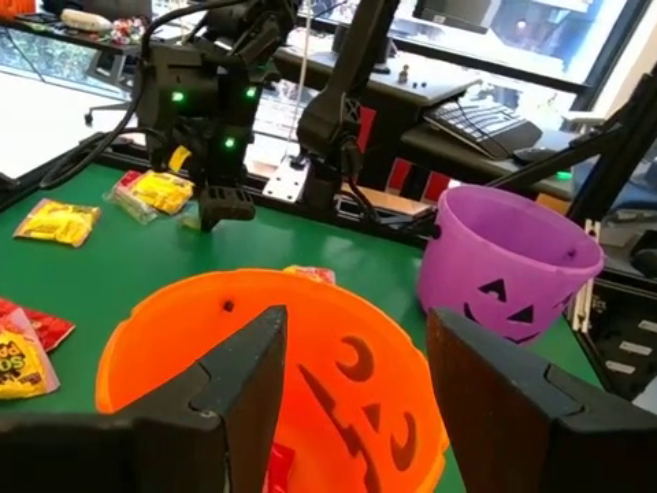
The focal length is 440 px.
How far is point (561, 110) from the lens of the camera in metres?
3.405

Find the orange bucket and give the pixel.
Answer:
(188, 359)

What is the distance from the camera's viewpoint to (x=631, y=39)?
288.6 cm

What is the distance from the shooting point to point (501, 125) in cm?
109.8

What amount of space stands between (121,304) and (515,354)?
419 millimetres

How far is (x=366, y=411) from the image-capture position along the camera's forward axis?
11.85 inches

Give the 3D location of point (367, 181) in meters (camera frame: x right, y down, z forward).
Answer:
(0.090, -0.153, 1.059)

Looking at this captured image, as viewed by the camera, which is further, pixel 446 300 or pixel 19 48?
pixel 19 48

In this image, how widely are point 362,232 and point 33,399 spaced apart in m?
0.464

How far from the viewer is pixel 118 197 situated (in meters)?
0.566

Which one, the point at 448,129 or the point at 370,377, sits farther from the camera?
the point at 448,129

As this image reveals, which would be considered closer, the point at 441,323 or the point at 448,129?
the point at 441,323

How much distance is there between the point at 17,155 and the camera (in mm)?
2317

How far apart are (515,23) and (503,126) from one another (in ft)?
8.768

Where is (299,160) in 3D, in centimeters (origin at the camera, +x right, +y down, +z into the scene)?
(-5.4, -15.2, 79.0)

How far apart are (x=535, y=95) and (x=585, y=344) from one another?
333.6 cm

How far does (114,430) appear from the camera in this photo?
34 millimetres

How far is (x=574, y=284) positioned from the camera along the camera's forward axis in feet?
1.397
